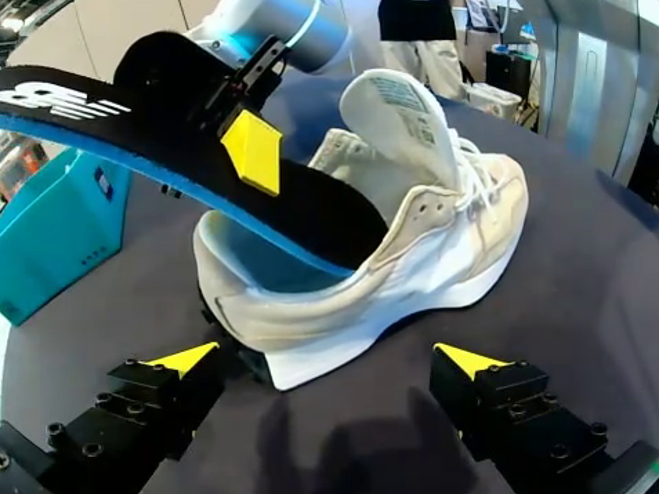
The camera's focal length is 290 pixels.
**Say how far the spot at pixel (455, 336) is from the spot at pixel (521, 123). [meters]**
Approx. 2.299 meters.

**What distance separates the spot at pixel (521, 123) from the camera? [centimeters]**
Approx. 173.6 centimeters.

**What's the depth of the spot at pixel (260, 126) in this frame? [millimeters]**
Approx. 128 millimeters.

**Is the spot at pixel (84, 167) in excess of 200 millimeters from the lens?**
Yes.

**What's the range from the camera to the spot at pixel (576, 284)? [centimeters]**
Approx. 19.0 centimeters.

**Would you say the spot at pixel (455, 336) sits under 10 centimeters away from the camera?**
No.

